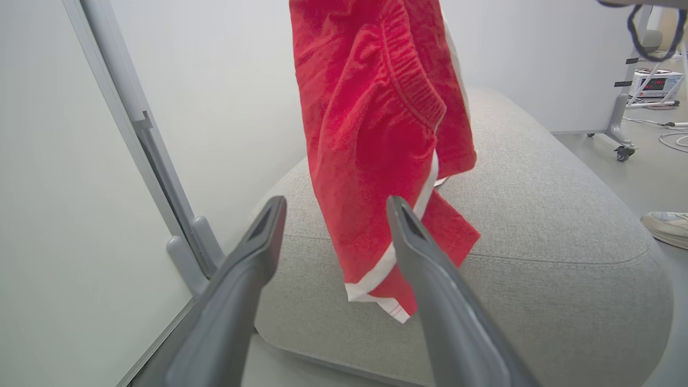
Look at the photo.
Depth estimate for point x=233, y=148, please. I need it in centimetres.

Roughly 73.2 centimetres from the viewpoint.

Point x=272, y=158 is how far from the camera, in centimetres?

91.5 centimetres or so.

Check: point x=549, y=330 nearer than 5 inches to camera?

No

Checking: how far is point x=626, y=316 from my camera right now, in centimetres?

Estimated at 23.2 centimetres.

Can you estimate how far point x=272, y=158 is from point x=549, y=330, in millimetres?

About 839 millimetres apart.

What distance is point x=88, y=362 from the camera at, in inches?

16.0 inches from the camera.

